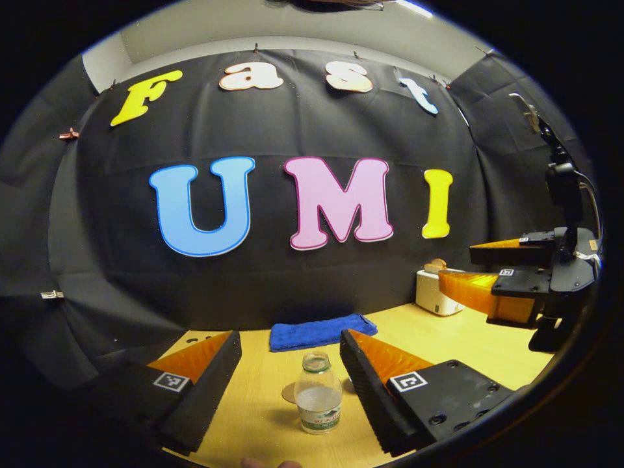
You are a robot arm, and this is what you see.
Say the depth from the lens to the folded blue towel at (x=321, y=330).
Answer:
61.4 cm
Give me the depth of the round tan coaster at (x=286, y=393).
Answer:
33.2 cm
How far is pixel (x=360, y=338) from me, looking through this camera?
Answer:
12.9 cm
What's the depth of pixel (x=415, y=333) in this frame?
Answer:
54.0 cm
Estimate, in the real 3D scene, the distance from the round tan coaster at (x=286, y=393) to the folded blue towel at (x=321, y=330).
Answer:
29.7 cm
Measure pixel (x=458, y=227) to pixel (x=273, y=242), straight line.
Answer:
79.8 cm
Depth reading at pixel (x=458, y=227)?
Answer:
76.6 cm
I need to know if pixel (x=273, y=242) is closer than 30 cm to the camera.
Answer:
no
